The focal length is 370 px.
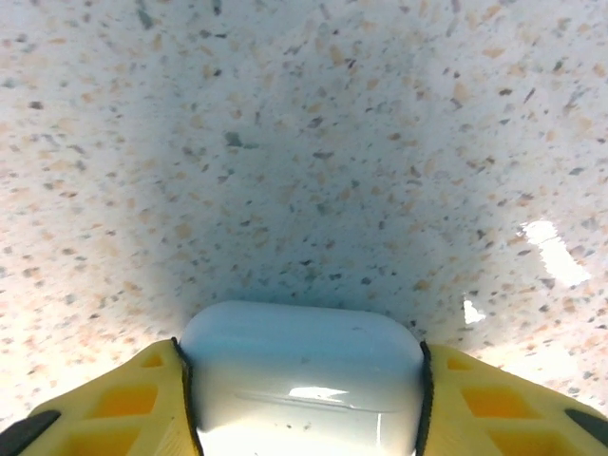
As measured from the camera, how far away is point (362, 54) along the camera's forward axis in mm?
77

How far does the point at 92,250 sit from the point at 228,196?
42 mm

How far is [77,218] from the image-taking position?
0.096 metres

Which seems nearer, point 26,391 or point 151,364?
point 151,364

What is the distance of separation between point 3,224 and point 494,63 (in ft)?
0.415

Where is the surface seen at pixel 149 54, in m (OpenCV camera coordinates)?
(-0.034, -0.039, 0.081)

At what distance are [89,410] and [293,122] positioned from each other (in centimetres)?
6.8

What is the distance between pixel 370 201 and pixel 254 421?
0.056m

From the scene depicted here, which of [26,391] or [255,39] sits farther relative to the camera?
[26,391]

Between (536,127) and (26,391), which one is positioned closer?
(536,127)

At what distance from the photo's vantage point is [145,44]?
8.1 cm

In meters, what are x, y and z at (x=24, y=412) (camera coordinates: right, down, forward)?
(-0.093, 0.060, 0.122)

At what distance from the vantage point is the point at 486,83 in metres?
0.077

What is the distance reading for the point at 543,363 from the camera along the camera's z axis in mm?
97

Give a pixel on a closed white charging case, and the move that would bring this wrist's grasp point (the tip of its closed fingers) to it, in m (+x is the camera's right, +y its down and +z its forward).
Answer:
(302, 375), offset (-0.002, -0.004, -0.015)

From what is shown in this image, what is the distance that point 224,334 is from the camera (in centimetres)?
8.2

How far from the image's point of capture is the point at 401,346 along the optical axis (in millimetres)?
80

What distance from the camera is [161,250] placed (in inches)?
3.81
